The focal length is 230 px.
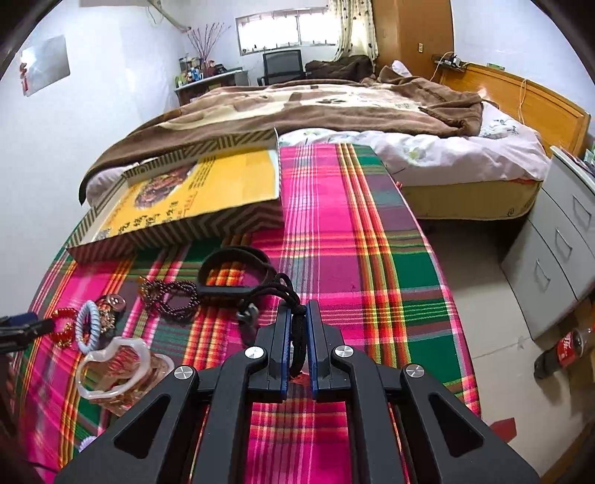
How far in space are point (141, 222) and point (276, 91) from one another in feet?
4.49

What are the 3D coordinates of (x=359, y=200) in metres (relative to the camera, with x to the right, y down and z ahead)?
(0.071, -0.055, 0.245)

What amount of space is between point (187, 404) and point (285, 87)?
5.861 ft

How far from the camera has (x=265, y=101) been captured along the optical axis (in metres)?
0.91

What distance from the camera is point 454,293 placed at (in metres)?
0.66

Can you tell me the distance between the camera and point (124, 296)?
184 millimetres

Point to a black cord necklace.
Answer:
(286, 298)

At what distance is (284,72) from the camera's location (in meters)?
1.98

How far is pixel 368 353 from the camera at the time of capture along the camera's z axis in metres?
0.13

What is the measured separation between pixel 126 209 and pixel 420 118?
3.089ft

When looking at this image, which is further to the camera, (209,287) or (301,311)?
(209,287)

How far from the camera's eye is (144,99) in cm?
139.4

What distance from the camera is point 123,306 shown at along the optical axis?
0.560ft

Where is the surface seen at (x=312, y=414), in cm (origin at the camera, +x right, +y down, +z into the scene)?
(1.0, 9.7, 11.0)

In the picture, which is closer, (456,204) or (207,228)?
(207,228)

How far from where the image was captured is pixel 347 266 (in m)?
0.18

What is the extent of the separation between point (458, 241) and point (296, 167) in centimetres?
86.4

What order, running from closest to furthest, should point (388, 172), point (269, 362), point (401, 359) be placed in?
1. point (269, 362)
2. point (401, 359)
3. point (388, 172)
